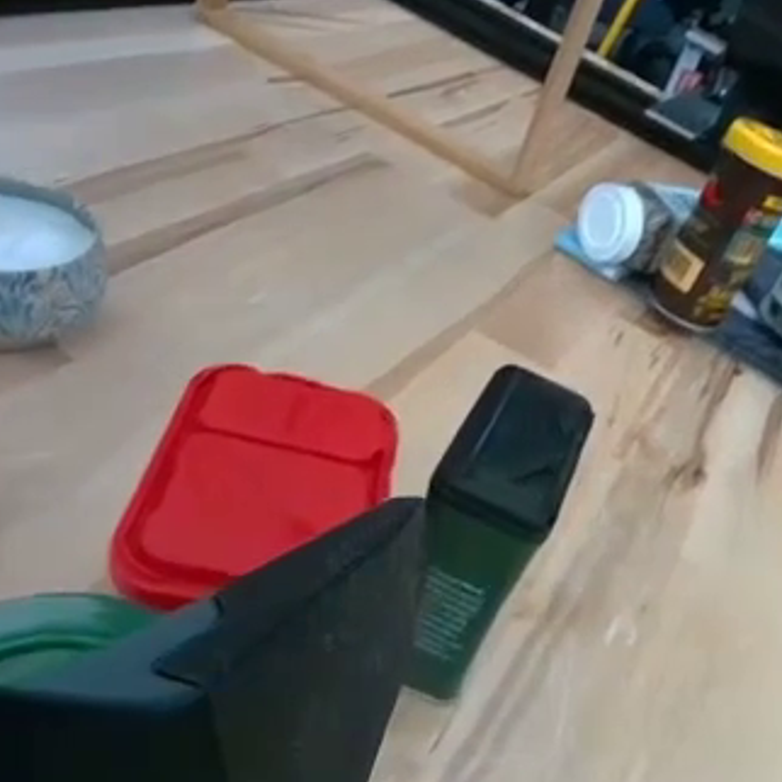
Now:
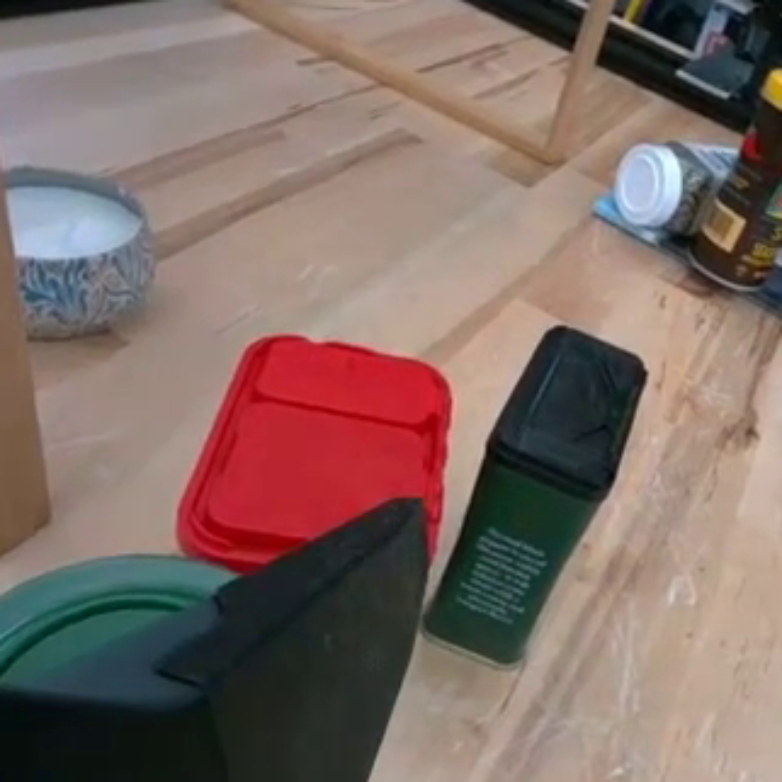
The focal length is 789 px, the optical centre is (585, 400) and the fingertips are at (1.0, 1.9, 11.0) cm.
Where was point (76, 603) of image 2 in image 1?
[0, 641]
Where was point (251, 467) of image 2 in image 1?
[189, 500]
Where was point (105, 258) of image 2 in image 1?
[55, 272]
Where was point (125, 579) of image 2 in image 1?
[50, 618]
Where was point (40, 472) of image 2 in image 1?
out of view
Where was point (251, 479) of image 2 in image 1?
[189, 512]
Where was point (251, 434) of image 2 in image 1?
[191, 466]
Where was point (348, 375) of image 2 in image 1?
[294, 407]
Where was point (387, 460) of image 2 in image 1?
[328, 496]
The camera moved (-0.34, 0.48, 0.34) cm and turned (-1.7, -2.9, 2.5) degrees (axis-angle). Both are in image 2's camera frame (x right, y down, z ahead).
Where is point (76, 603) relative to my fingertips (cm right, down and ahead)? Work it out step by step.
Match in image 1: (0, 641)
Lens distortion: small
With the camera's turn undone = (0, 641) rotated by (1.7, 2.9, -2.5) degrees = (74, 631)
Parallax in y = 631 − 603 = 28 px
Pixels from centre = 631 − 400 = 231 px
Depth = (focal length × move down − pixels from centre × move ahead) ÷ parallax = (789 × 0.48 − 231 × 0.34) ÷ 28 = (378.72 − 78.54) ÷ 28 = 300.18 ÷ 28 = 10.7 cm
Right of the camera = (x − centre x) × depth ÷ focal length = (76 − 585) × 10.7 ÷ 789 = -6.9 cm
Down from the camera = (y − centre y) × depth ÷ focal length = (603 − 400) × 10.7 ÷ 789 = 2.8 cm
From the fingertips = (right, down, depth) − fingertips = (-6.9, 2.8, 10.7) − (1.0, 1.9, 11.0) = (-7.9, 0.9, -0.3) cm
Between the fingers? no
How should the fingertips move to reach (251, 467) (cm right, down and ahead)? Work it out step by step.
Match in image 1: (189, 500)
Lens distortion: small
With the camera's turn undone = (189, 500) rotated by (1.7, 2.9, -2.5) degrees = (243, 490)
Parallax in y = 490 − 467 = 23 px
Pixels from centre = 490 − 400 = 90 px
Depth = (focal length × move down − pixels from centre × move ahead) ÷ parallax = (789 × 0.48 − 90 × 0.34) ÷ 23 = (378.72 − 30.6) ÷ 23 = 348.12 ÷ 23 = 15.1 cm
Right of the camera = (x − centre x) × depth ÷ focal length = (251 − 585) × 15.1 ÷ 789 = -6.4 cm
Down from the camera = (y − centre y) × depth ÷ focal length = (467 − 400) × 15.1 ÷ 789 = 1.3 cm
From the fingertips = (right, down, depth) − fingertips = (-6.4, 1.3, 15.1) − (1.0, 1.9, 11.0) = (-7.4, -0.6, 4.1) cm
Between the fingers? no
